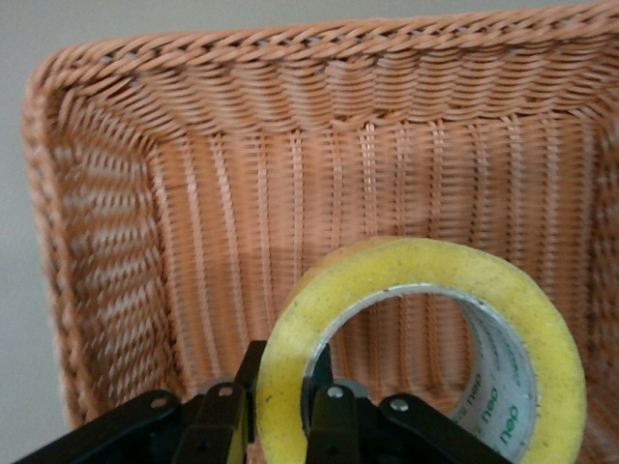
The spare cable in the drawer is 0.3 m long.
1. Could you estimate how far the yellowish translucent tape roll @ (x=426, y=280) is from the camera?
About 0.122m.
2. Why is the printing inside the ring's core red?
The printing inside the core is actually green, not red.
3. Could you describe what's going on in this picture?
A black gripper is holding a yellowish roll of tape above a brown wicker basket. The basket looks otherwise empty and rests on a plain grey surface.
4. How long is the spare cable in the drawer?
0.3 m
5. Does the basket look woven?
Yes, it does.
